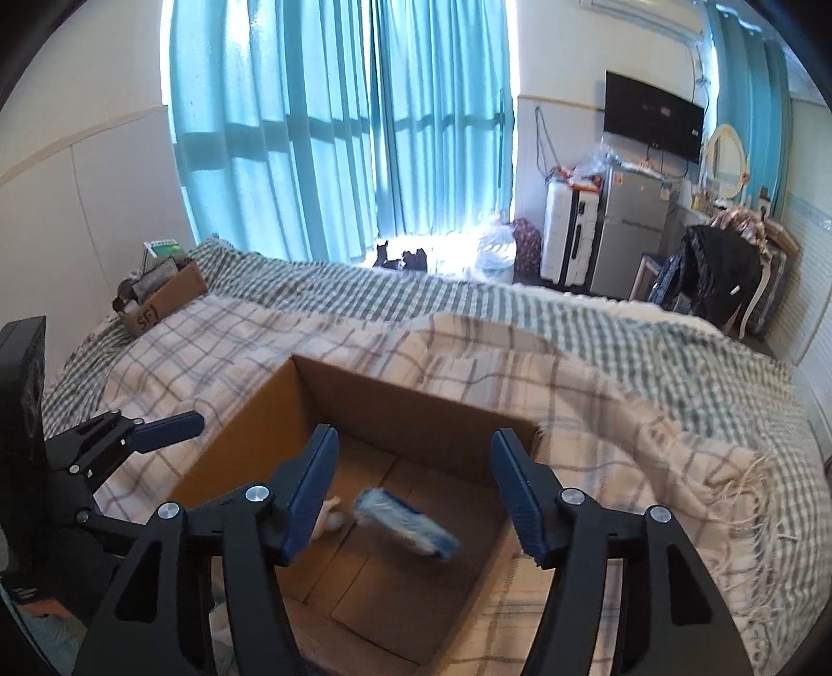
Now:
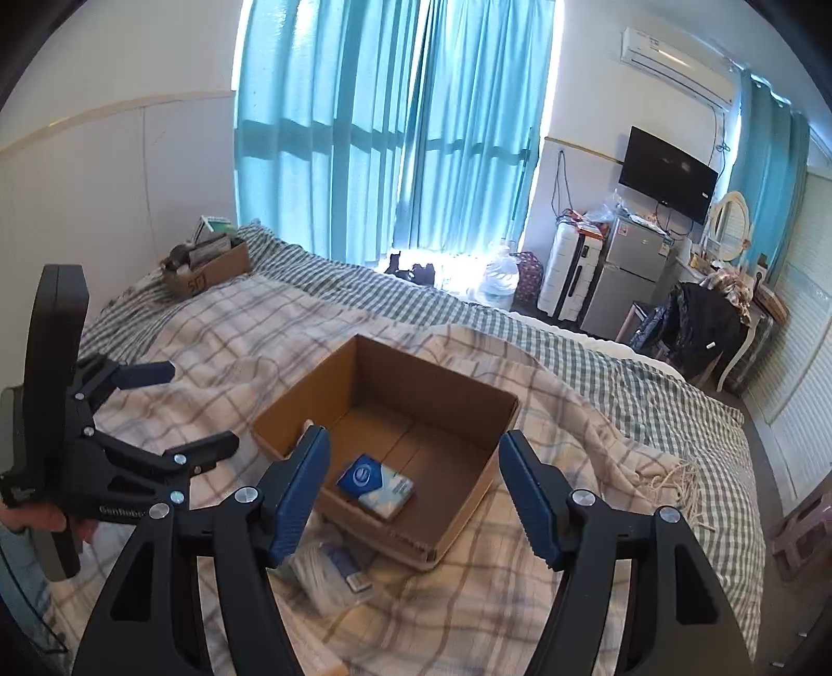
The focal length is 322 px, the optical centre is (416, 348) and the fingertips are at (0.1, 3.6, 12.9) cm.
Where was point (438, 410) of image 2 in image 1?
[420, 446]
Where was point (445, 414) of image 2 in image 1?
[431, 451]
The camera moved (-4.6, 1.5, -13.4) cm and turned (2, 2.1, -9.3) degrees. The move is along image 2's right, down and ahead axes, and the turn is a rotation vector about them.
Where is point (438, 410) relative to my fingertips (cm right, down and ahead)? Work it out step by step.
In image 1: (420, 446)
Lens distortion: small
Corrected for the turn = (420, 446) rotated by (-2, -2.1, 9.3) degrees = (391, 457)
Parallax in x = 391 - 438 = -47 px
Pixels from centre = 391 - 416 = -25 px
Depth = (focal length · move right - pixels from centre · move ahead) / parallax = (322 · (-4.6) - (-25) · (-13.4)) / (-47) = (-1481.2 - 335) / (-47) = -1816.2 / (-47) = 38.6 cm
Right of the camera ≈ 2.8 cm
Down from the camera ≈ 7.5 cm
Offset = (right, down, depth) - fingertips = (2.8, 7.5, 38.6) - (0.1, 3.6, 12.9) = (2.7, 3.9, 25.7) cm
If I closed now, would that point be between the fingertips? no
